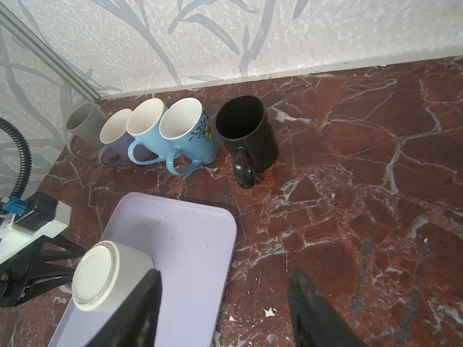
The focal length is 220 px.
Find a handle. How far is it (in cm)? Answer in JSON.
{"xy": [243, 164], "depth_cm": 30.5}
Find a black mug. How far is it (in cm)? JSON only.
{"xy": [241, 114], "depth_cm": 35.7}
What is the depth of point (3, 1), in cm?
57.1
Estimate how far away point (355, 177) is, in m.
0.308
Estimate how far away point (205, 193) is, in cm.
39.6
